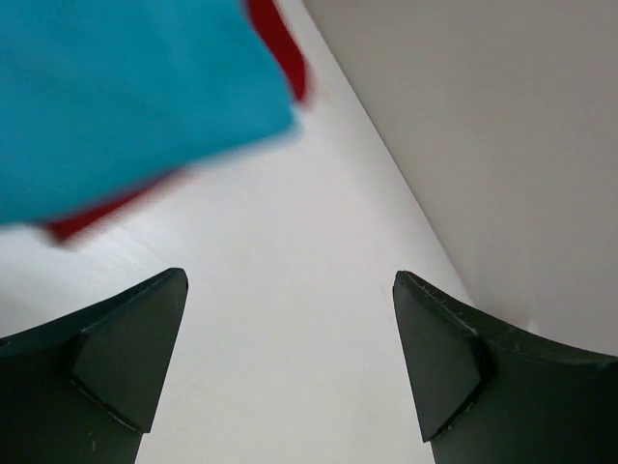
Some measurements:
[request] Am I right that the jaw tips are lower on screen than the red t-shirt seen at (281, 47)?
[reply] Yes
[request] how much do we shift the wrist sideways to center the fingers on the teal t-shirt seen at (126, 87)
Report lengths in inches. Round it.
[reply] 4 in left
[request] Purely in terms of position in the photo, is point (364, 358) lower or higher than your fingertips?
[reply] Lower
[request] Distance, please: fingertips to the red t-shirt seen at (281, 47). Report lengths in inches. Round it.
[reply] Roughly 11 in
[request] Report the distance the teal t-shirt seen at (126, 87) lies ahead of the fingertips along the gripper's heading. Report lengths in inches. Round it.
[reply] Roughly 6 in
